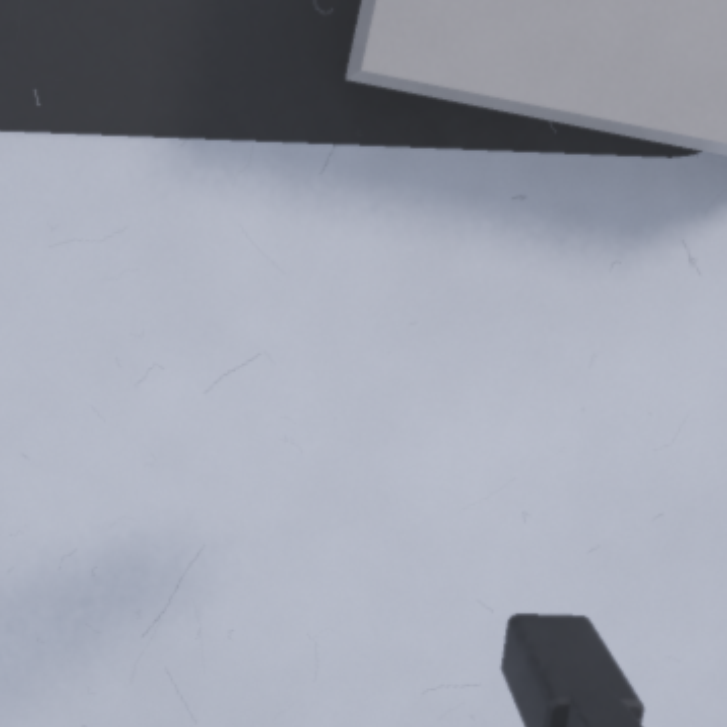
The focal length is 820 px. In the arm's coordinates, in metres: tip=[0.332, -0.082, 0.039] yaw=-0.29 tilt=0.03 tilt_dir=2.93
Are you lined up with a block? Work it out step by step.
Block: at (656, 11)
Going straight down, the gripper lands at: (223, 428)
Offset right in the picture ~ 0.062 m
Offset up in the picture ~ 0.080 m
Picture right, in the arm's axes = (cos(yaw), sin(yaw)) = (cos(-0.29), sin(-0.29)) = (0.958, -0.286)
Picture up, in the arm's axes = (-sin(yaw), cos(yaw)) = (0.286, 0.958)
Move = offset right * picture right + offset up * picture up = 0.062 * (0.958, -0.286) + 0.080 * (0.286, 0.958) = (0.082, 0.059) m
New position = tip + move = (0.332, -0.082) + (0.082, 0.059) = (0.414, -0.023) m
Length of the move = sqrt(0.082**2 + 0.059**2) = 0.101 m
Lined up (within 0.02 m)? 0.101 >= 0.02, so no
